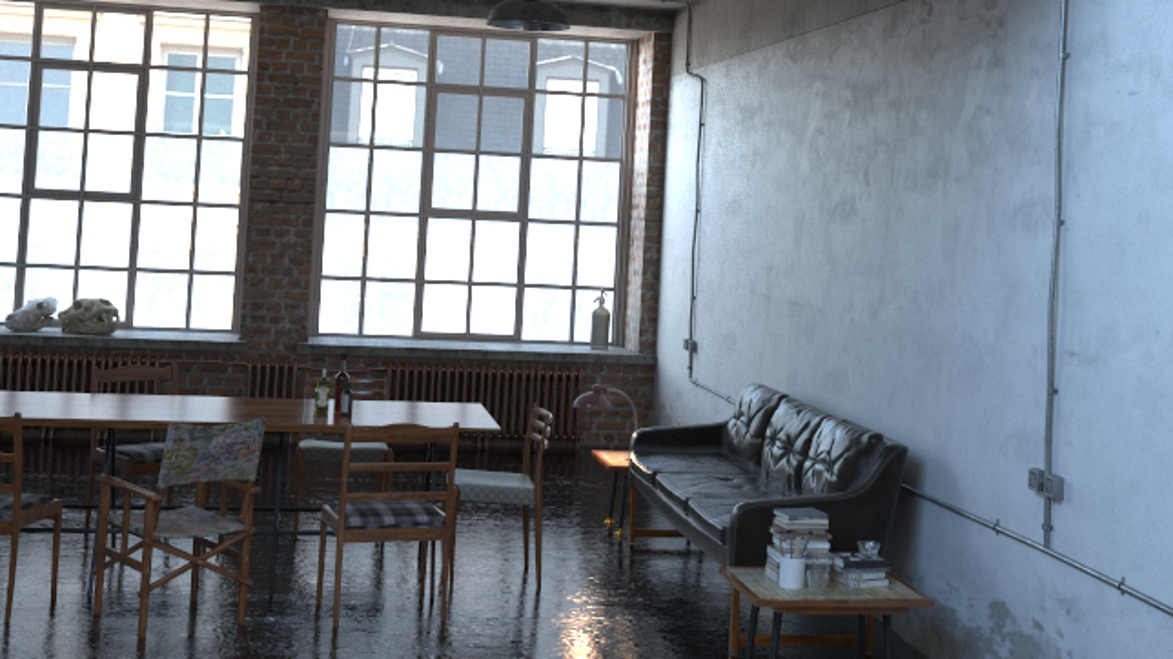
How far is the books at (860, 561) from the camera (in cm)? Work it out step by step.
Opposite edges: (831, 564), (887, 560)
Physical size ≈ 25.6 cm
Size in pixels = √((887 - 831)² + (564 - 560)²) = 56 px
Focal length ≈ 1620 px
Distance = focal length · physical size / size in pixels = 1620 · 25.6 / 56 = 740.6 cm
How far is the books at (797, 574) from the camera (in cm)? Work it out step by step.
Opposite edges: (763, 570), (831, 571)
Physical size ≈ 31.0 cm
Size in pixels = √((831 - 763)² + (571 - 570)²) = 68 px
Distance = focal length · physical size / size in pixels = 1620 · 31.0 / 68 = 738.5 cm
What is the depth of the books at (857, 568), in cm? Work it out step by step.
Opposite edges: (832, 568), (889, 568)
Physical size ≈ 26.1 cm
Size in pixels = 889 - 832 = 57 px
Distance = focal length · physical size / size in pixels = 1620 · 26.1 / 57 = 741.8 cm
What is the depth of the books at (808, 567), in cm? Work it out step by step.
Opposite edges: (764, 568), (831, 571)
Physical size ≈ 30.8 cm
Size in pixels = √((831 - 764)² + (571 - 568)²) = 67 px
Distance = focal length · physical size / size in pixels = 1620 · 30.8 / 67 = 744.7 cm
